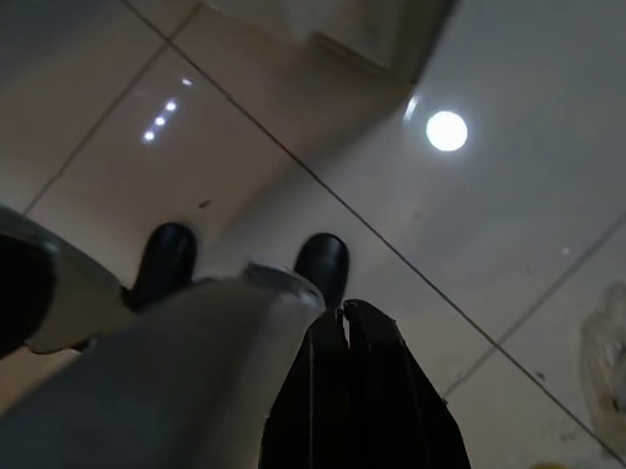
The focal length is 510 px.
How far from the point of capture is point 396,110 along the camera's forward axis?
1.990ft

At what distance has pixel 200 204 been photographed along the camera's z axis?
2.086 ft

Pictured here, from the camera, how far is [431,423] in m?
0.07

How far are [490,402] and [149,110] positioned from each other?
558 mm

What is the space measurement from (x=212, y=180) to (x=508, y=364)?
42.8 cm

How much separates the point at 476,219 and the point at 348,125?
0.625 feet

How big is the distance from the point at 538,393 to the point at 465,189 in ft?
0.85

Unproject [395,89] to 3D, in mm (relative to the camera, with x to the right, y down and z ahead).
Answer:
(98, -174, 605)

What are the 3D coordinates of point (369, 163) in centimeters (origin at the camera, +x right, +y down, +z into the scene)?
(6.9, -8.7, 61.3)

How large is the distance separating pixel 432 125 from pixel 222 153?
0.850ft

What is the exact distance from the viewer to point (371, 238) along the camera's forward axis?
0.62m

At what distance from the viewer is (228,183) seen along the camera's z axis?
0.63 m

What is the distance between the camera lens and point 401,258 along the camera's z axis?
24.32 inches

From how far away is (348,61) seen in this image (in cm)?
60.7

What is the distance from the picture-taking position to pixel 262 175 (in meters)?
0.63

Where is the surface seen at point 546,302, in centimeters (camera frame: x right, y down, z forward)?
(27.8, 8.0, 60.6)

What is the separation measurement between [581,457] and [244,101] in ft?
1.94

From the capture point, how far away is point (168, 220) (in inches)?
25.25
